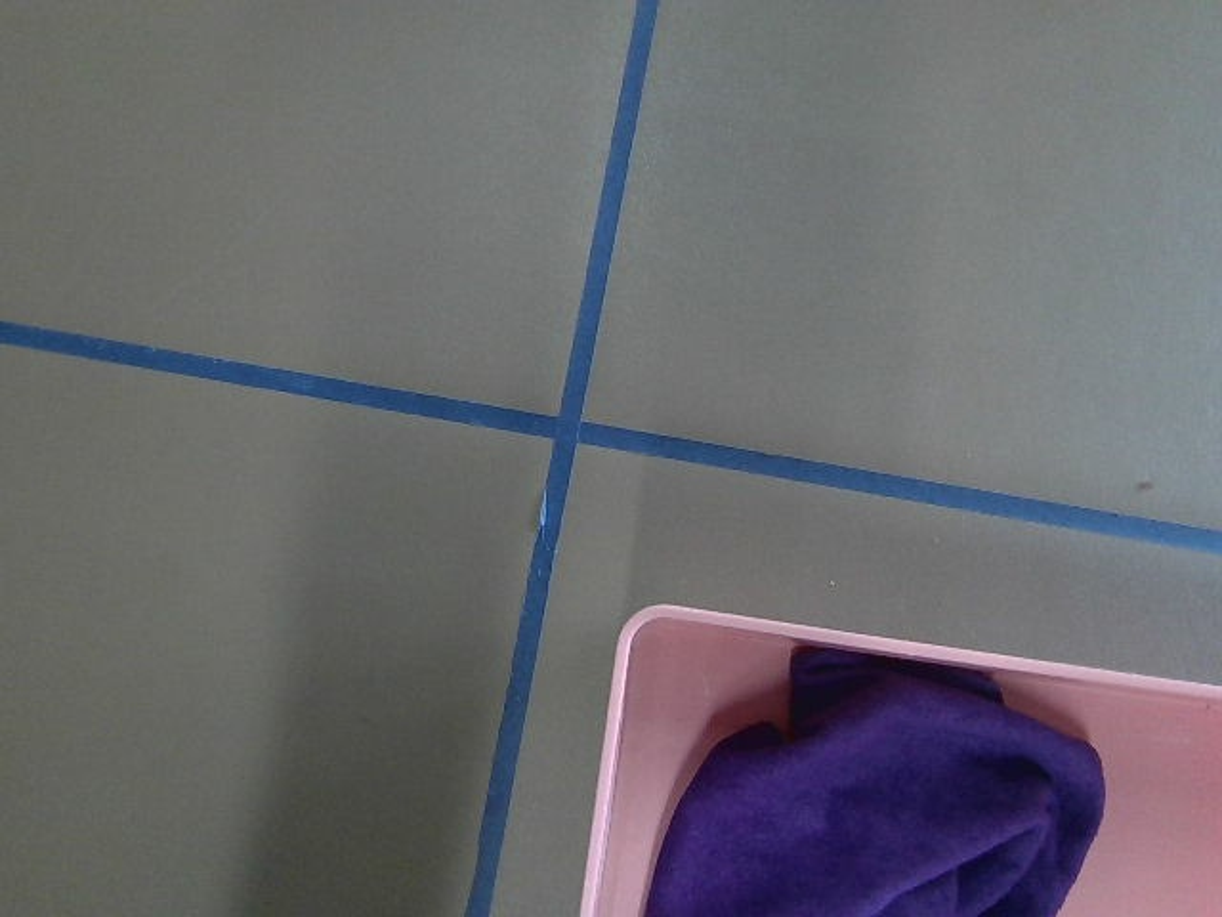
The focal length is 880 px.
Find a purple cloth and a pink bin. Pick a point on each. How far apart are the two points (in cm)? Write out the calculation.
Purple cloth: pixel (913, 801), depth ≈ 35.9 cm
Pink bin: pixel (701, 677), depth ≈ 38.6 cm
Offset in the image plane ≈ 9.4 cm
Depth offset = 38.6 - 35.9 = 2.7 cm
Straight-line distance = √(offset in the image plane² + depth offset²) = √(9.4² + 2.7²) = 9.8 cm
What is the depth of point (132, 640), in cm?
38.9
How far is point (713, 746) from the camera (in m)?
0.382
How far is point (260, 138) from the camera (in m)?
0.419
